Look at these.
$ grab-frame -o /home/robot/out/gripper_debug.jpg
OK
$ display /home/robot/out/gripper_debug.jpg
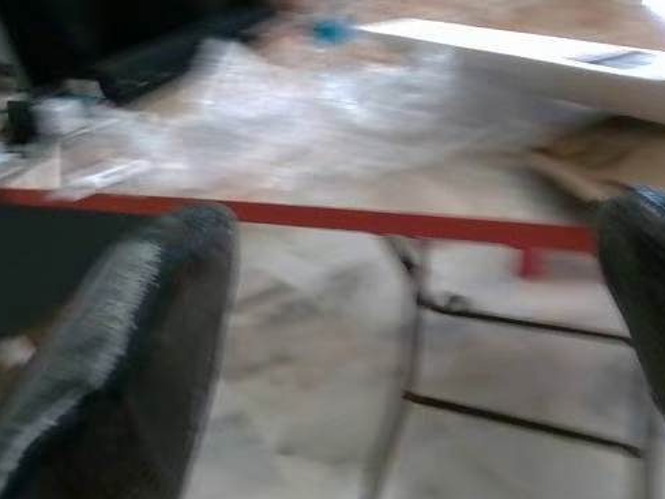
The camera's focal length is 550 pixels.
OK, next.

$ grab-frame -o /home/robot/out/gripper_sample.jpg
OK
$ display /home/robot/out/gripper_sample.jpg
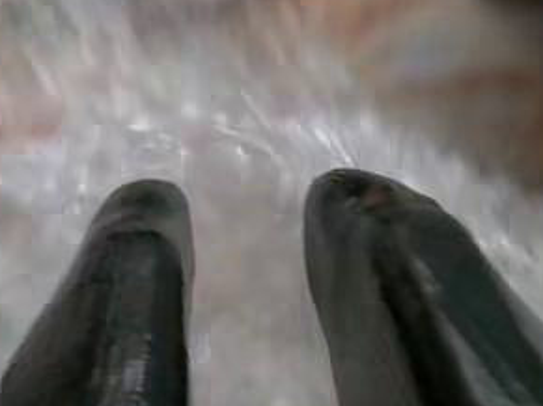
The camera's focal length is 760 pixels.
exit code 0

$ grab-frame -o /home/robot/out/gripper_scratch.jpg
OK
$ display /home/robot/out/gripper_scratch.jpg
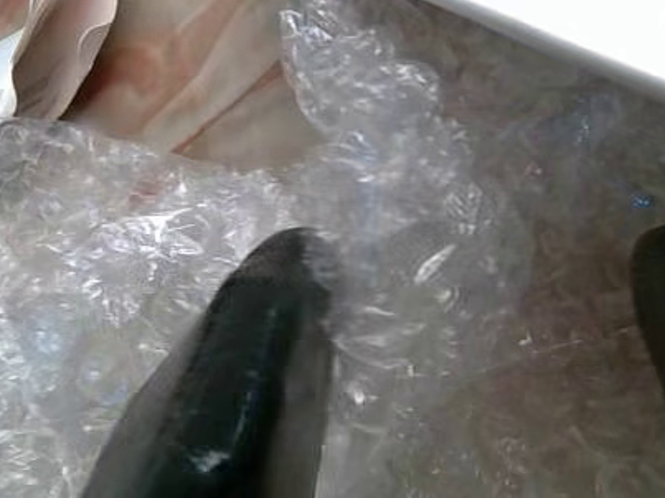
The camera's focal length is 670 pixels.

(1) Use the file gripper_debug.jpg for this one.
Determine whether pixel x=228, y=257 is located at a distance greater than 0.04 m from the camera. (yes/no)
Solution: yes
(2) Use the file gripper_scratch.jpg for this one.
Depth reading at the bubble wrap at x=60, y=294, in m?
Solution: 0.124
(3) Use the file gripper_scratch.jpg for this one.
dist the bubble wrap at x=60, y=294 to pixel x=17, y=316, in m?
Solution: 0.010
